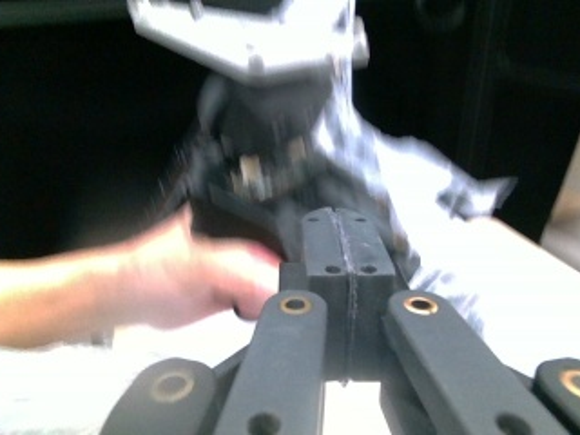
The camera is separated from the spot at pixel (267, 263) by 16 centimetres.
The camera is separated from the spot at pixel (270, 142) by 17 centimetres.
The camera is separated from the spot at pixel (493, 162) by 133 centimetres.
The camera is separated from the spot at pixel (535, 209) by 131 centimetres.
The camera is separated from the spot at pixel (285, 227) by 16 centimetres.
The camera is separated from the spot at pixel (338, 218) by 12 centimetres.
